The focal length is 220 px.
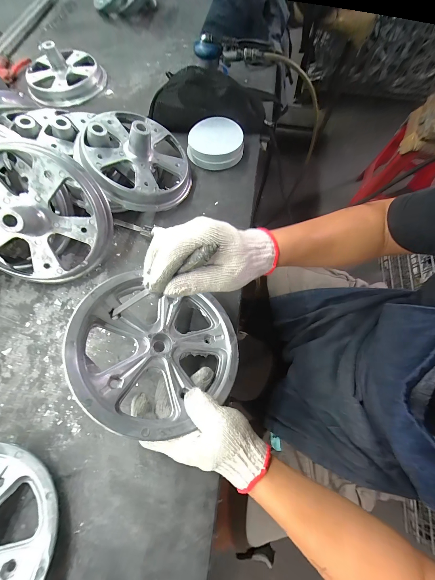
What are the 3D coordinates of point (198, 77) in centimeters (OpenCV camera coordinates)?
(-3.7, -41.5, 43.0)

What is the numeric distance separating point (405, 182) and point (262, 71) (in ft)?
3.248

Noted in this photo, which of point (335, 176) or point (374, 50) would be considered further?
point (335, 176)

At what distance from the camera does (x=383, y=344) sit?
0.308 metres

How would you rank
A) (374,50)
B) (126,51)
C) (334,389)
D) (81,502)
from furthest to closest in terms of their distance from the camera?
(374,50) → (126,51) → (334,389) → (81,502)

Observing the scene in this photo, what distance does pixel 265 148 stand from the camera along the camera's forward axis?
20.78 inches

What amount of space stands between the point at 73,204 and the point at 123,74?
549mm

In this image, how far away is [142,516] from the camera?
0.282 meters

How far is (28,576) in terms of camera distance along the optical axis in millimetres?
240

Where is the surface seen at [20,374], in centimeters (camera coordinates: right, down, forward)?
(-30.7, 13.3, 34.4)

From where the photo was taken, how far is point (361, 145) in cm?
111.0

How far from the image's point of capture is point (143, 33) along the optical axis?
0.663 metres

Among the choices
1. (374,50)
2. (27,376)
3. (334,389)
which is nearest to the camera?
(27,376)

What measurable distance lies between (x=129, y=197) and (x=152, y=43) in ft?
1.890

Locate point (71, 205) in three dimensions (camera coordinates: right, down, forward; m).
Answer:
(-0.261, -0.151, 0.394)

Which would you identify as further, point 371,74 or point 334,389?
point 371,74

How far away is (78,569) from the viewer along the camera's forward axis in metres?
0.265

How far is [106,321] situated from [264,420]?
0.355 metres

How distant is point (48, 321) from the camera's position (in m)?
0.376

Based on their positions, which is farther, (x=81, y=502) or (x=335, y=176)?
(x=335, y=176)

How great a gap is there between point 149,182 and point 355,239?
35.7 centimetres

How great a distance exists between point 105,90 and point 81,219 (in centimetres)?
48.5

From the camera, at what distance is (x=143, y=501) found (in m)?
0.287
